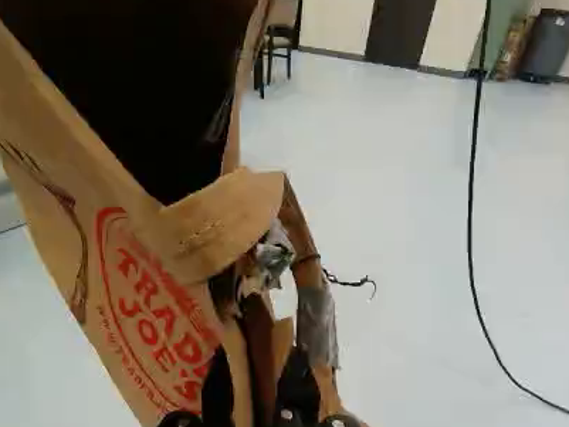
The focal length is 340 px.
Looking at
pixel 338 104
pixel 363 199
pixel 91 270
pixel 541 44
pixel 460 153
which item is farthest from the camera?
pixel 541 44

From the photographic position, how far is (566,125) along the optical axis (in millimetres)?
3993

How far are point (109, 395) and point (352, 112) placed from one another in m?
3.871

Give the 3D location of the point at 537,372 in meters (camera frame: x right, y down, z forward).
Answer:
(0.909, 0.570, 1.190)

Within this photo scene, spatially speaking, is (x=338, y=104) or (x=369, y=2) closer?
(x=338, y=104)

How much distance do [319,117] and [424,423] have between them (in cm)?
348.6

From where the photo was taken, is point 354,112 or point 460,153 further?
point 354,112

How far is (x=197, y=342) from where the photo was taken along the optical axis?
20.5cm

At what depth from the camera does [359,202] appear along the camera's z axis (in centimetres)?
229.7

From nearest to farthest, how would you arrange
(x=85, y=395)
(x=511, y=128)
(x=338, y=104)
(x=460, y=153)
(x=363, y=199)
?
(x=85, y=395) → (x=363, y=199) → (x=460, y=153) → (x=511, y=128) → (x=338, y=104)

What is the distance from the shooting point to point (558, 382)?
1153mm

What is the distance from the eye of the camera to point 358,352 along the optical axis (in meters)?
1.230

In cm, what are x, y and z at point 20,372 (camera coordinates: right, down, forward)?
(-94.9, 56.0, 106.9)

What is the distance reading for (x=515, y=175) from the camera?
2.769m

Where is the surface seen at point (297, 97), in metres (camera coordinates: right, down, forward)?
(0.141, -1.493, 4.881)

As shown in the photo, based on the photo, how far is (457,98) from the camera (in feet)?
16.213

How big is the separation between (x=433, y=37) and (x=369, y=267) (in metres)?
5.830

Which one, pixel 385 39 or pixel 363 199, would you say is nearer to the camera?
pixel 363 199

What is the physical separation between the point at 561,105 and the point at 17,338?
6.011 meters

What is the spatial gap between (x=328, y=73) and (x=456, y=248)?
5239mm

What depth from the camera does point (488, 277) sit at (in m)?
1.659

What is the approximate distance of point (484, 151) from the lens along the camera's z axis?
3.181m

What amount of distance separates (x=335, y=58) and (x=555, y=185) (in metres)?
6.039
